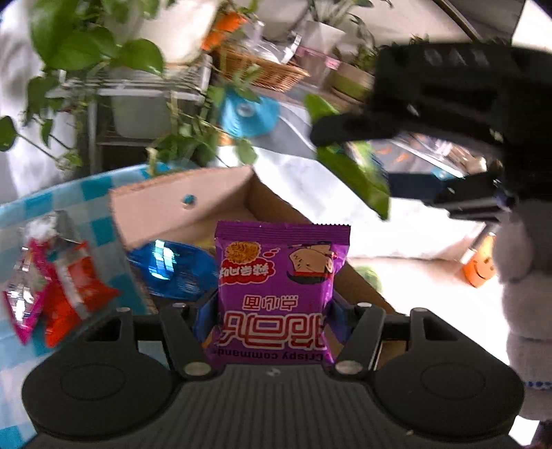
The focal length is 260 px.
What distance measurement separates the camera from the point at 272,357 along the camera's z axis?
0.103m

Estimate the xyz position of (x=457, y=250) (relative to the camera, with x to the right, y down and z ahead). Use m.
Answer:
(0.887, 0.087, 1.003)

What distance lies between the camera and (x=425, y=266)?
948mm

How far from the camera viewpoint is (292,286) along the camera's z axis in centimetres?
11.7

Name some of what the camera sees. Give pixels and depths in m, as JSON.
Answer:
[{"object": "blue-and-white checked tablecloth", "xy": [51, 204], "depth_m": 0.283}, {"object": "red-and-pink packet", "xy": [58, 276], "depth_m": 0.183}, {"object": "purple foil snack packet", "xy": [277, 294], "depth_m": 0.115}, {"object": "open brown cardboard box", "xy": [179, 207], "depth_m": 0.287}, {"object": "shiny blue packet", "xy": [172, 269], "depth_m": 0.193}]

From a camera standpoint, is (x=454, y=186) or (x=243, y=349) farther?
(x=454, y=186)

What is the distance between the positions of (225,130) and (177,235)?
0.705ft

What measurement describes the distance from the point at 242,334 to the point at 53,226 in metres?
0.279

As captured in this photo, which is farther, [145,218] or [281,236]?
[145,218]

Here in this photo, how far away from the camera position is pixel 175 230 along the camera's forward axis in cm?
30.0

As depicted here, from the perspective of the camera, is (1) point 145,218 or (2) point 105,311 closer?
(2) point 105,311

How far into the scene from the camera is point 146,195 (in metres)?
0.245

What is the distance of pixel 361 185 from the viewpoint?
0.456ft

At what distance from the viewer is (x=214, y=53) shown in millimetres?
389

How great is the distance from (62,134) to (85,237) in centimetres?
32.1

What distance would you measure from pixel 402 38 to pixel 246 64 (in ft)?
1.982

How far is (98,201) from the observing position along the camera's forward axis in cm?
32.1

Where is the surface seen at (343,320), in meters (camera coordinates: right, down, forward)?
(0.031, 0.038, 0.104)
